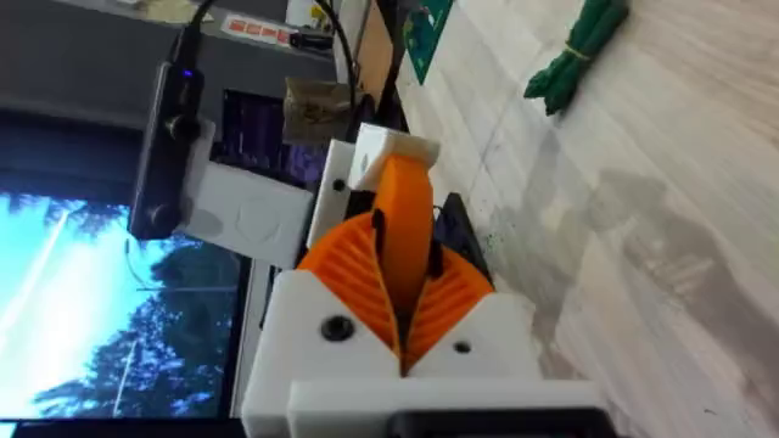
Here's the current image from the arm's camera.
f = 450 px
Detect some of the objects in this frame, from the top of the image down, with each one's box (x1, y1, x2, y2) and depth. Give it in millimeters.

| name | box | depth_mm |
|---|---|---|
| green cable bundle | [523, 0, 629, 116] | 318 |
| green circuit board | [403, 0, 454, 84] | 732 |
| white plastic block | [348, 124, 439, 191] | 179 |
| white plastic block | [307, 140, 355, 248] | 285 |

